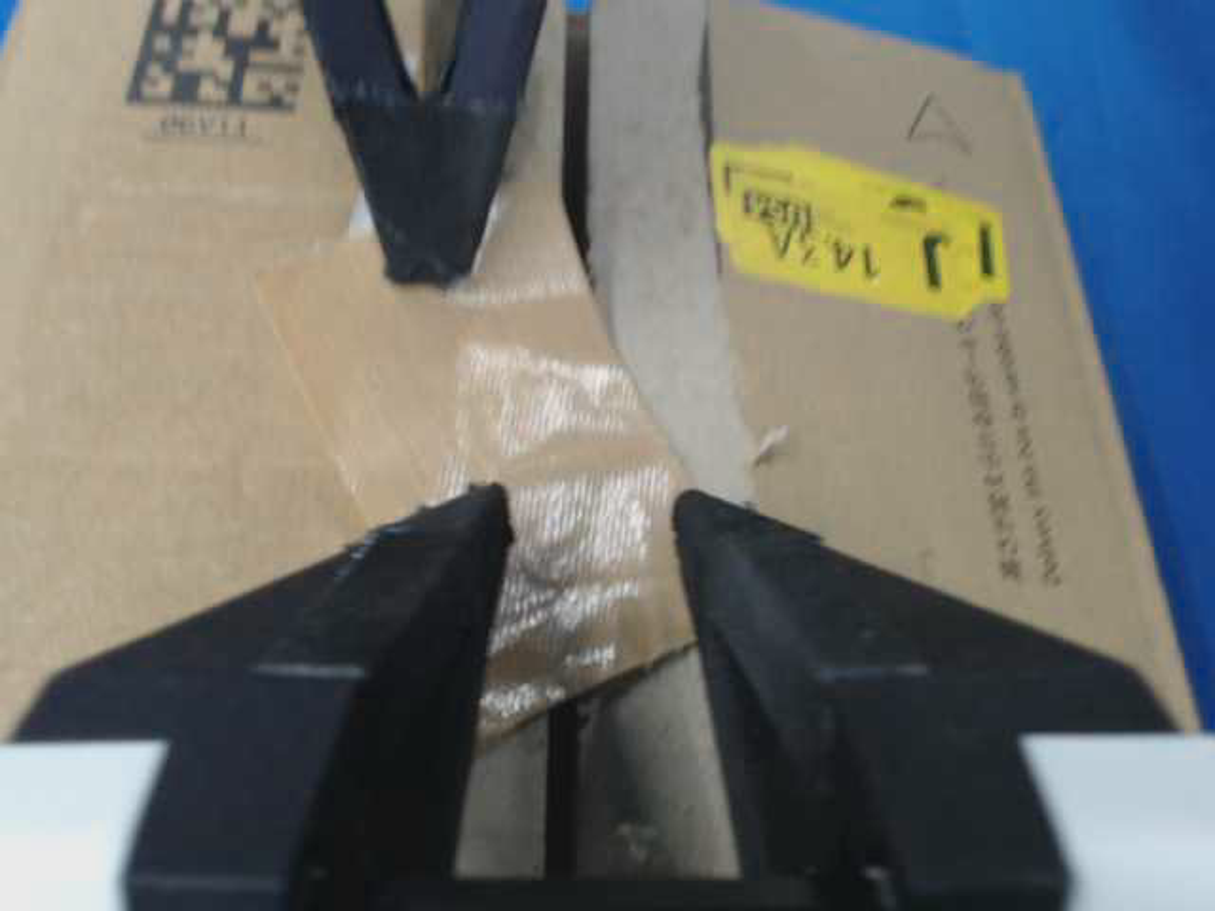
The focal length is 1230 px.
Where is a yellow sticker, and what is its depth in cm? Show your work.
Position in the image: (811, 219)
Edges: (715, 197), (1007, 265)
Apparent span = sqrt((1007 - 715)^2 + (265 - 197)^2) = 300 px
Physical span ≈ 6.0 cm
Distance from the camera = focal length * physical span / apparent span = 1230 * 6.0 / 300 = 24.6 cm
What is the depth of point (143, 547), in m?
0.176
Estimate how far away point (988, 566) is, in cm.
20.0
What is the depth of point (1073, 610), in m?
0.198
